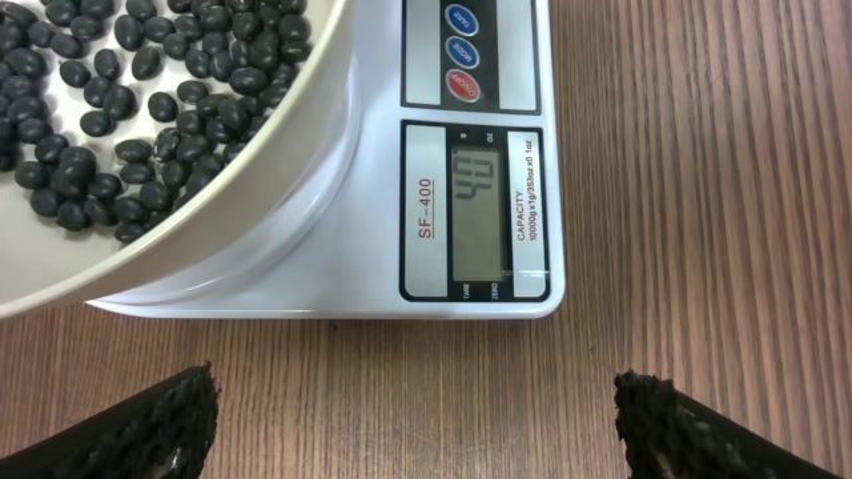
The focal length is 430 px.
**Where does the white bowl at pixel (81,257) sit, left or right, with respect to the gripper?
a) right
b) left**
b

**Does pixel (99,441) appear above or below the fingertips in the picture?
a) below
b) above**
a

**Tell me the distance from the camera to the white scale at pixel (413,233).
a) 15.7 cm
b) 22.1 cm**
a

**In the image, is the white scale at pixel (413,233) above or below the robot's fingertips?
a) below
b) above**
b

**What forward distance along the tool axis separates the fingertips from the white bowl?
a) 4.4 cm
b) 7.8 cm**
a

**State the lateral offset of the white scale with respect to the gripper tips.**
0.4 cm to the left

